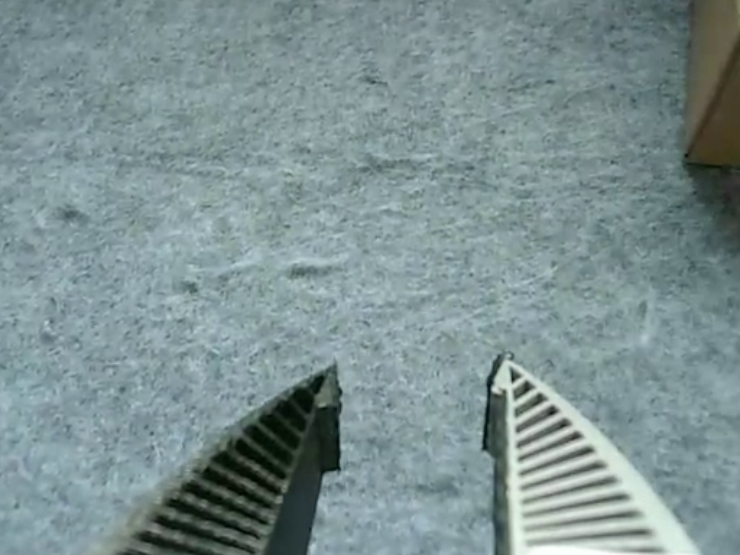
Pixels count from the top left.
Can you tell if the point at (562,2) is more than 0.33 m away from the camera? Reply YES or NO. NO
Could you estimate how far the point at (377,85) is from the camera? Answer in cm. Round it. about 22 cm
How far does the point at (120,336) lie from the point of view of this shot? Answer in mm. about 196 mm
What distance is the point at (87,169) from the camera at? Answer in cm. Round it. about 23 cm
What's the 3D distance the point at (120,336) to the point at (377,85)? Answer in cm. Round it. about 12 cm
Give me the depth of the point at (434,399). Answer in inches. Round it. about 7 in
